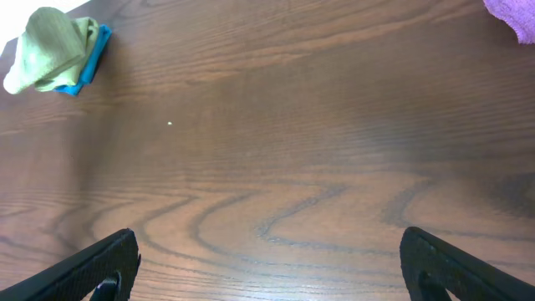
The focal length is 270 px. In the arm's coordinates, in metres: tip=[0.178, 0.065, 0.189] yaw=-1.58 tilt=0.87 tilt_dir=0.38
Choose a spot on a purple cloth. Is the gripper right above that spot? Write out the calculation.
Purple cloth: pixel (519, 20)
Going straight down, the gripper lands at: (350, 251)
Error right in the image ≈ 0.178 m
Error up in the image ≈ 0.205 m
Image right, in the arm's axes = (cos(yaw), sin(yaw)) = (cos(-1.58), sin(-1.58)) = (-0.009, -1.000)
Image up, in the arm's axes = (-sin(yaw), cos(yaw)) = (1.000, -0.009)
Move = error right * image right + error up * image up = 0.178 * (-0.009, -1.000) + 0.205 * (1.000, -0.009) = (0.203, -0.180) m
New position = tip + move = (0.178, 0.065) + (0.203, -0.180) = (0.381, -0.115) m
Length of the move = sqrt(0.203^2 + (-0.180)^2) = 0.271 m
Lined up (within 0.02 m)? 0.271 >= 0.02, so no
